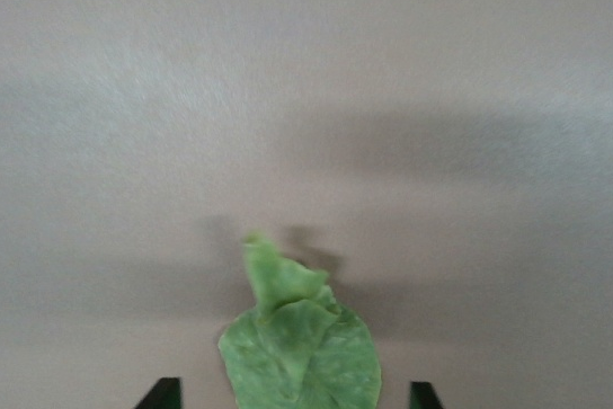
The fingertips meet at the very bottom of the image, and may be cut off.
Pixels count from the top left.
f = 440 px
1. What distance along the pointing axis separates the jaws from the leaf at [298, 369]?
around 0.080 meters
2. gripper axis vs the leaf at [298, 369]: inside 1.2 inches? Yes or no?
yes
